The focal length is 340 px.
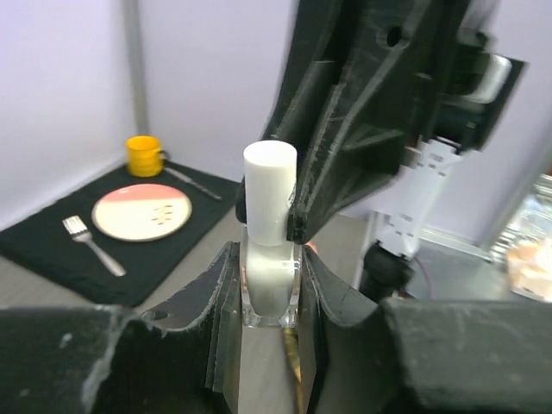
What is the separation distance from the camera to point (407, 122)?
5.49 inches

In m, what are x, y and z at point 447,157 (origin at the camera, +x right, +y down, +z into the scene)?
(0.246, -0.074, 0.485)

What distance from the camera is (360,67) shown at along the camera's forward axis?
11.9cm

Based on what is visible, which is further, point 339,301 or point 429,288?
point 429,288

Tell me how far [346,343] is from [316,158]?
82 millimetres

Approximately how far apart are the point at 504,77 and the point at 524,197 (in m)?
0.470

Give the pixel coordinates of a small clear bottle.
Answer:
[269,289]

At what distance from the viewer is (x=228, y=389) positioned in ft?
0.289

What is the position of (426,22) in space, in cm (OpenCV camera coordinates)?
(5.4, -6.6, 12.0)

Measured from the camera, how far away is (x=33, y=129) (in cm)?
71.4

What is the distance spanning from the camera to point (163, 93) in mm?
947

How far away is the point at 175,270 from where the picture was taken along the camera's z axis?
0.669 m

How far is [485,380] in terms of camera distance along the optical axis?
0.096 ft

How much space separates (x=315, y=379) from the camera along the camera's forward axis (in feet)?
0.245

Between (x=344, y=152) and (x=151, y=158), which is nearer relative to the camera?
(x=344, y=152)

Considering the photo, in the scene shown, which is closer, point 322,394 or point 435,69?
point 322,394

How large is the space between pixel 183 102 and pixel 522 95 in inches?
31.41

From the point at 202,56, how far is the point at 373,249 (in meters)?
0.633
